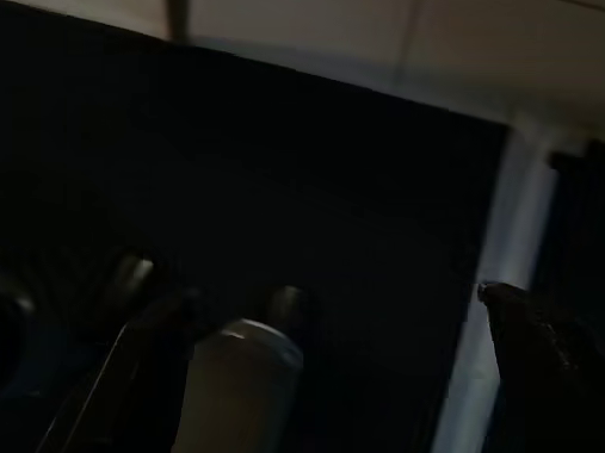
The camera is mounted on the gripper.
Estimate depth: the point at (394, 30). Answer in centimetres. ~64 centimetres
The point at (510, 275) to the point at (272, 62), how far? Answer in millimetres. ~416 millimetres
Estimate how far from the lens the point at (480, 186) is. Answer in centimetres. ~63 centimetres
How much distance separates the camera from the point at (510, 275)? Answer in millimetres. ~634 millimetres
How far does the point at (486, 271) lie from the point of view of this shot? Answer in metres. ~0.63 metres
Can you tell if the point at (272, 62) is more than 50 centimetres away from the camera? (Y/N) Y
